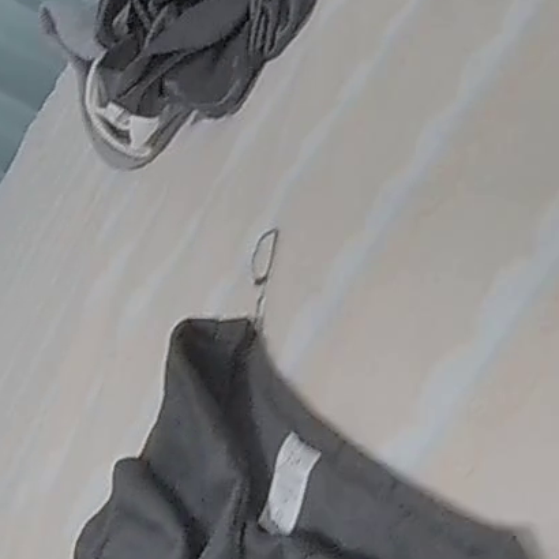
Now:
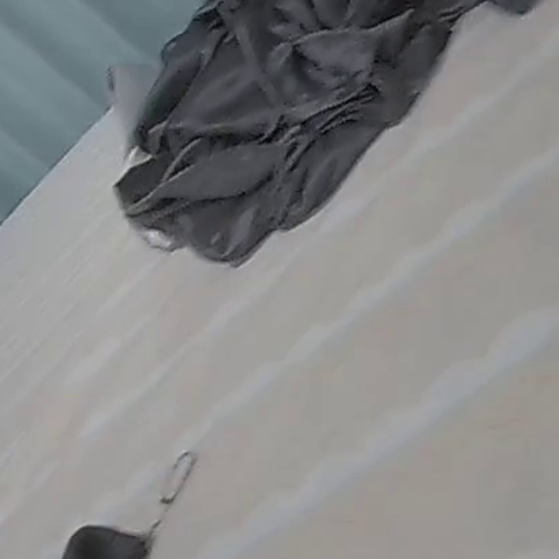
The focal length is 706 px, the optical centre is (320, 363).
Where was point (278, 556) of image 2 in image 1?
[423, 208]
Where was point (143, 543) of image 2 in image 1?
[251, 324]
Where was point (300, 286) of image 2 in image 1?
[320, 65]
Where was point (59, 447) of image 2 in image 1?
[104, 354]
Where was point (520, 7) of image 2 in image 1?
out of view
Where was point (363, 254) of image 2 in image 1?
[374, 6]
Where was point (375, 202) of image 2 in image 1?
out of view
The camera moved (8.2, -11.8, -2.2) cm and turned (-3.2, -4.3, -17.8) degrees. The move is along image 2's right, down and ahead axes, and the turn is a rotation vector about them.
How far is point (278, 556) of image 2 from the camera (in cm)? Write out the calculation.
In image 1: (423, 208)
Lens distortion: small
With the camera's turn undone = (423, 208) rotated by (3.2, 4.3, 17.8) degrees = (529, 212)
Disparity in y = 212 - 556 = -344 px
Pixels from centre = 212 - 363 = -151 px
Depth = (focal length × move down - pixels from centre × move ahead) / disparity = (706 × (-11.8) - (-151) × (-2.2)) / (-344) = (-8330.8 - 332.2) / (-344) = -8663 / (-344) = 25.2 cm
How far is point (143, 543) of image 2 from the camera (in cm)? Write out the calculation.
In image 1: (251, 324)
Lens distortion: too large to triangulate
Estimated depth ≈ 30.7 cm
